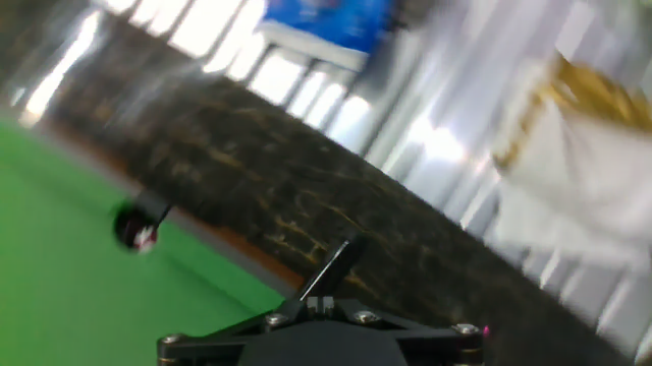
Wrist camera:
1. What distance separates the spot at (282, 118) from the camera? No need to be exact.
~398 millimeters
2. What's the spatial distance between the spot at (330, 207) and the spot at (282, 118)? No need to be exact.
~88 millimeters
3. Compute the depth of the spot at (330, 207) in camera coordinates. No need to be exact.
~391 millimeters
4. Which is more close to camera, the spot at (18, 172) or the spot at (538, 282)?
the spot at (18, 172)
